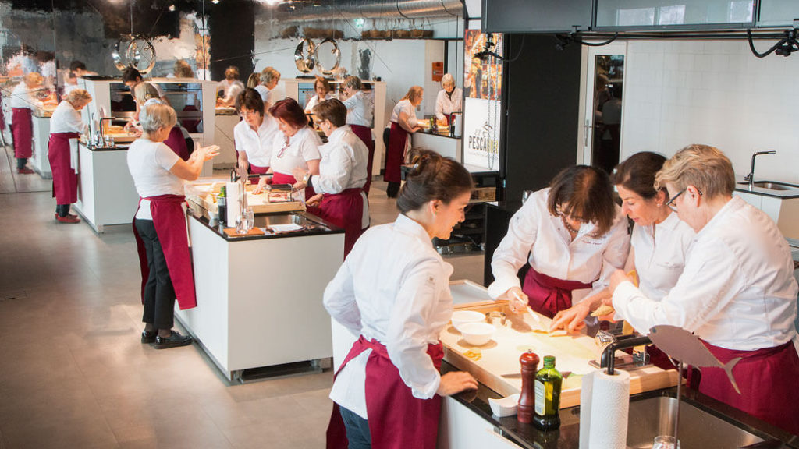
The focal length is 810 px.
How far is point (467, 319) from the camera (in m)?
3.012
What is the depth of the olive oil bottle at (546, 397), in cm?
222.1
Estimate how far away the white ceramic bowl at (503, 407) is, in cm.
231.6
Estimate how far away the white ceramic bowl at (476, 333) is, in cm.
277.7
